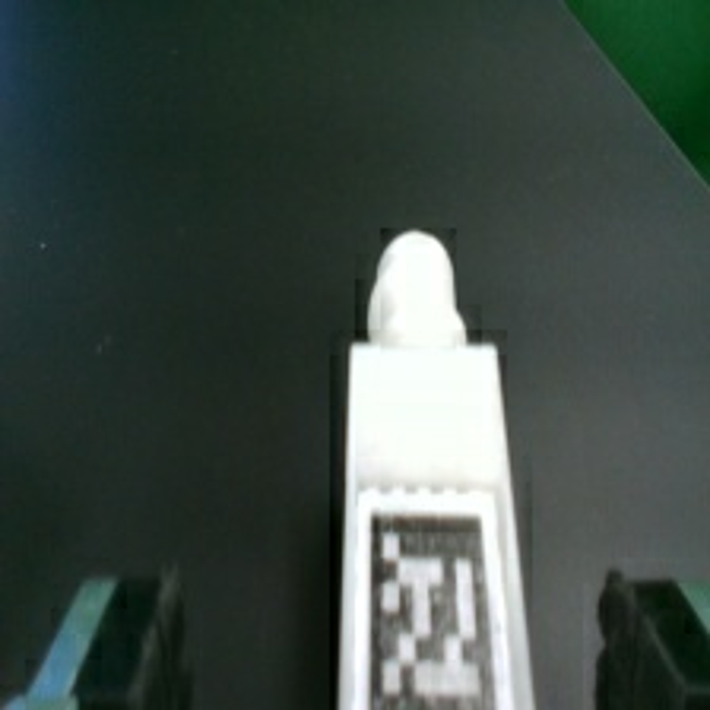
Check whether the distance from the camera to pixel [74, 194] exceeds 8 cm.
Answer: Yep.
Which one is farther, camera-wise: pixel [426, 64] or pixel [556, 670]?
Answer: Pixel [426, 64].
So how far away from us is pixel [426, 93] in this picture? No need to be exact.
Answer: 19 cm.
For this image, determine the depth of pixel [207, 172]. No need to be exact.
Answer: 17 cm.
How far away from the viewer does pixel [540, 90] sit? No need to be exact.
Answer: 19 cm.
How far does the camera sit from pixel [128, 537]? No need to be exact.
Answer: 12 cm.
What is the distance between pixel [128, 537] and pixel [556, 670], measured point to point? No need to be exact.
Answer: 10 cm.
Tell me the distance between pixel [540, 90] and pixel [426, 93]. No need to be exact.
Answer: 4 cm.
